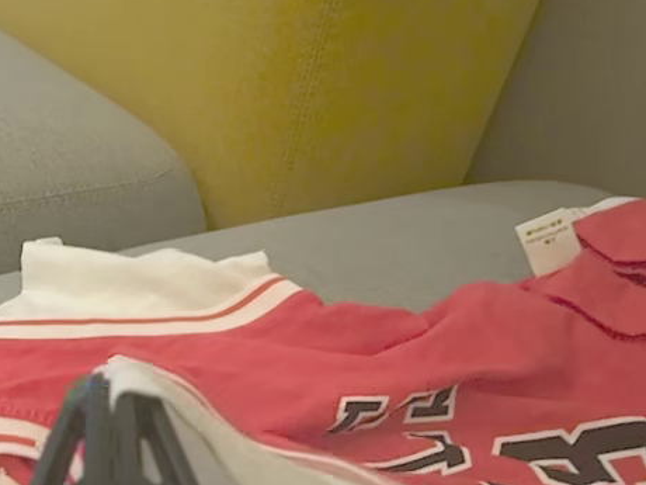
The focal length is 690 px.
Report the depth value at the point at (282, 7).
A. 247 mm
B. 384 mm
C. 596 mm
C
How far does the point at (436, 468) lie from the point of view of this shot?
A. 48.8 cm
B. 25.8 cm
B
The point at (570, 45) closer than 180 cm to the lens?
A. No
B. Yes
B
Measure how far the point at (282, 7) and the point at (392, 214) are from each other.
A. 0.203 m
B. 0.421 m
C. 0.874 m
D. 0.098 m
A
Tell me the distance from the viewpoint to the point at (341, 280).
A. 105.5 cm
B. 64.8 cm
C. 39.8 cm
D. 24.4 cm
C
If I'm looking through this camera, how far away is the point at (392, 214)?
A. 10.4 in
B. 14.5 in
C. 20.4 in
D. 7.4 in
C
